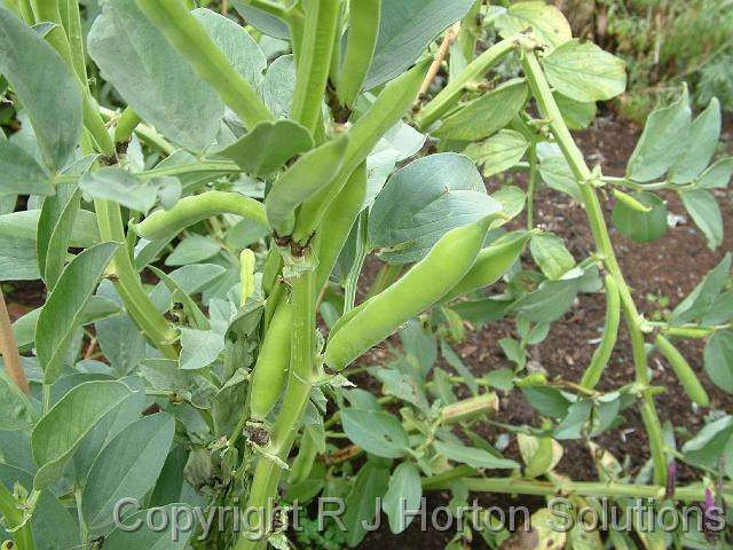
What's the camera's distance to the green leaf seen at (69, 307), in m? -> Around 0.635 m.
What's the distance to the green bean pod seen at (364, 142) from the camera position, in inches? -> About 21.5 in.
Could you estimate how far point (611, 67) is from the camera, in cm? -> Roughly 105.9 cm.
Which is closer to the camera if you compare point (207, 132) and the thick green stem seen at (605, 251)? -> That would be point (207, 132).
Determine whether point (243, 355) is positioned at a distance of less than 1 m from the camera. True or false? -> True
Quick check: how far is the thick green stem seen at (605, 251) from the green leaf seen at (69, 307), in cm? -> It comes to 58.9 cm.
